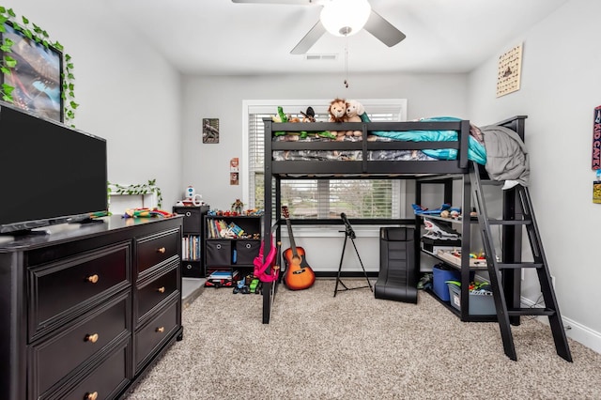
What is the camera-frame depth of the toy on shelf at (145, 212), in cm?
185.6
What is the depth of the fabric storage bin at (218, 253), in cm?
310.0
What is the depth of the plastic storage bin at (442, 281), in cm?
268.2
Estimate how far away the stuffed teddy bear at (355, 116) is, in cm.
225.0
